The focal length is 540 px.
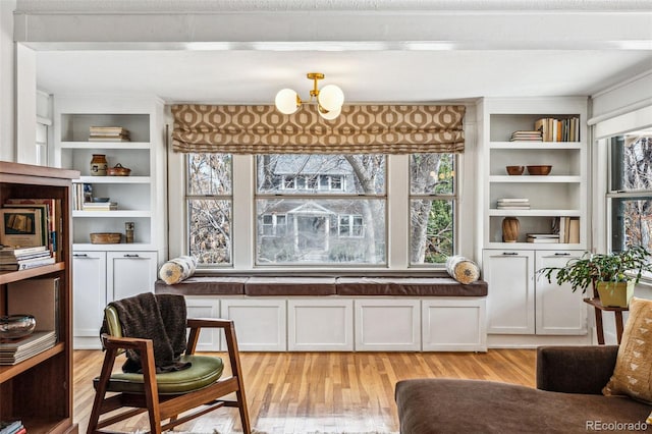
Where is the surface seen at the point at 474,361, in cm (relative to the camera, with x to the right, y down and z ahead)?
(131, 127, 480)

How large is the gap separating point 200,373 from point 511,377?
262 cm

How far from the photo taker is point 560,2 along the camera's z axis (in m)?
2.62

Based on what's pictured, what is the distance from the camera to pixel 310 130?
5.46 metres

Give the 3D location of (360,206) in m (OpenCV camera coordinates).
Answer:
(0.35, -0.11, 5.66)

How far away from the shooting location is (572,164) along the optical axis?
5.43 m

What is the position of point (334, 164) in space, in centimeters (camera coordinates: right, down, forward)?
(9, -55, 566)

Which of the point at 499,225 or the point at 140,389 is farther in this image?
the point at 499,225

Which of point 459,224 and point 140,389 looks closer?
point 140,389

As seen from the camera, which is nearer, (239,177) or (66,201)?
(66,201)

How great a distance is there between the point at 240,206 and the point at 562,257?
10.4 ft

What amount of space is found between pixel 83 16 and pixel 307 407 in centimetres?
269

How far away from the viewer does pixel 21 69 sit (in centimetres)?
274

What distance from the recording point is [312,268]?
5.61 metres

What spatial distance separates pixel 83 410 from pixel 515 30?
137 inches

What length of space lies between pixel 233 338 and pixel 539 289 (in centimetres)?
325

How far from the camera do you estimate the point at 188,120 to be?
543 cm

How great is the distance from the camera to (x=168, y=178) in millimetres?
5480

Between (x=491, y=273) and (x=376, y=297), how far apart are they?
1.15 metres

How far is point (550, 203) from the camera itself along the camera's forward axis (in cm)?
552

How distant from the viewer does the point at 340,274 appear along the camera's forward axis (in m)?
5.55
